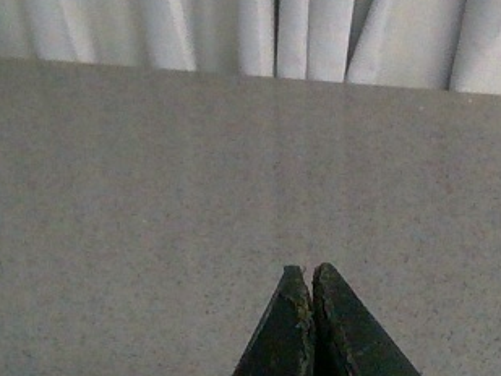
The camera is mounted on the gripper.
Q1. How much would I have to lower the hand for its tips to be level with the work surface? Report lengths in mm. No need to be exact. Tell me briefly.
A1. The tips are 238 millimetres up.

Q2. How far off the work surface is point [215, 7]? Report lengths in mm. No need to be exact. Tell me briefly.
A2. Its height is 66 millimetres.

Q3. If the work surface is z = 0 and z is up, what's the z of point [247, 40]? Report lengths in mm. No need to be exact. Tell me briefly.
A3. It's 39 millimetres up.

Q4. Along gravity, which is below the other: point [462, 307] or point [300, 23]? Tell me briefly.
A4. Point [462, 307] is lower.

